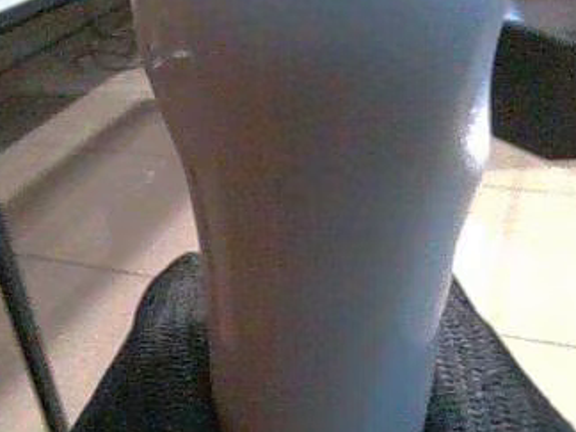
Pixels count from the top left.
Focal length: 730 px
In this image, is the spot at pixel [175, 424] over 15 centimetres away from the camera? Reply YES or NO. NO
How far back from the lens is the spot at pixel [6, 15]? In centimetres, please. ~69.5 centimetres
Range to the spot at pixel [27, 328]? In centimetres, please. ~80.0 centimetres
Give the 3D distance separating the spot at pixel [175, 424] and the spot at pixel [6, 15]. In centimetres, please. ~71.9 centimetres
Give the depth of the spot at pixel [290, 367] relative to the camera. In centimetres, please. ~5.9 centimetres
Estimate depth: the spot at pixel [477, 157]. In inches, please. ~2.4 inches
